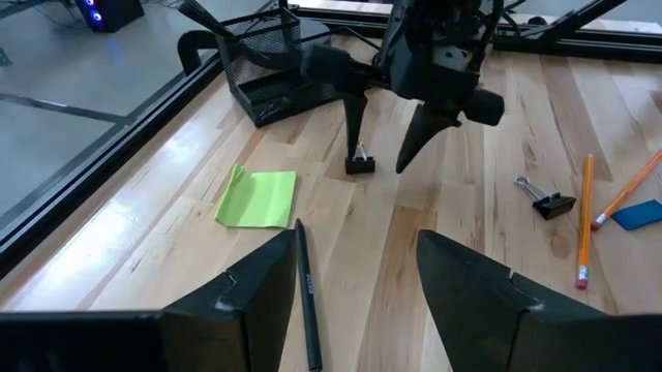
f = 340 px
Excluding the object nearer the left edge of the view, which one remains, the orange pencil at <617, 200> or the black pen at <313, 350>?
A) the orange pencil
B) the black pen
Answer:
A
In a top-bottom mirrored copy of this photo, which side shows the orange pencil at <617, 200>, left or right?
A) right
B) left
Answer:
A
